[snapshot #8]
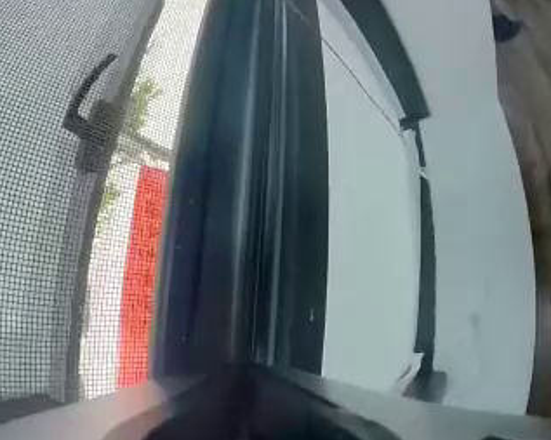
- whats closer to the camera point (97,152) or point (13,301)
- Point (13,301).
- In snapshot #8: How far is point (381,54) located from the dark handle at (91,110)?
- 726 millimetres.
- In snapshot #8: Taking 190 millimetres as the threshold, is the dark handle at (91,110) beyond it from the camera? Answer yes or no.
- Yes.
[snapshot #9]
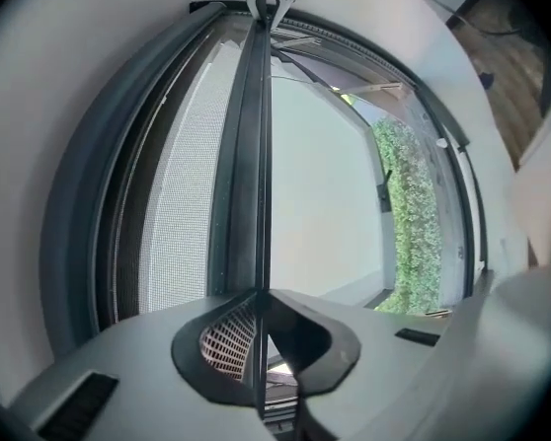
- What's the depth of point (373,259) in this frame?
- 489 millimetres.
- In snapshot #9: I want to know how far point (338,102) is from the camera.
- 497 millimetres.
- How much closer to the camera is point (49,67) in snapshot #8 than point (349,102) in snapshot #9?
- 246 millimetres.
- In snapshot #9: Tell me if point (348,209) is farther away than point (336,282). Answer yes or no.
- Yes.
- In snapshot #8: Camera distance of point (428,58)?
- 674 millimetres.
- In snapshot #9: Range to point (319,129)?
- 410 millimetres.
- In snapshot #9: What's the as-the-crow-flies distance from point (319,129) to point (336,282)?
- 440 millimetres.
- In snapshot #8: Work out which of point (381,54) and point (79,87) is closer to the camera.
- Point (79,87).
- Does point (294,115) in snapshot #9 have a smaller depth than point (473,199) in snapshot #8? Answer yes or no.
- Yes.
